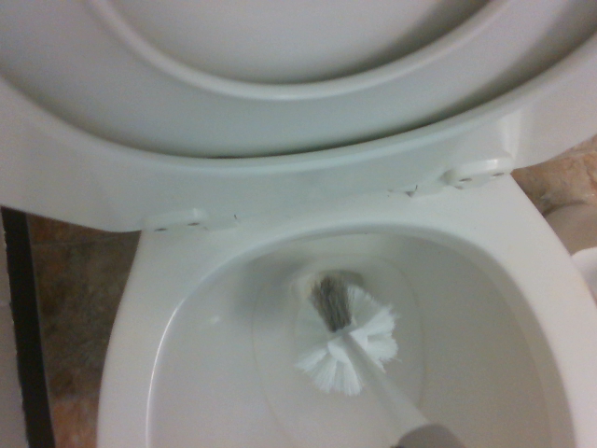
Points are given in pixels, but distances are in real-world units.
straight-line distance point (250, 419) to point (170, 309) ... 17.8 cm
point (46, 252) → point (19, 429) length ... 21.9 cm
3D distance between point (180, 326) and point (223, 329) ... 8.5 cm
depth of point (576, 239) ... 68.0 cm
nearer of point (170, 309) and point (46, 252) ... point (170, 309)
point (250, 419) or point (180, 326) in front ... point (180, 326)
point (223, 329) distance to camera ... 48.8 cm
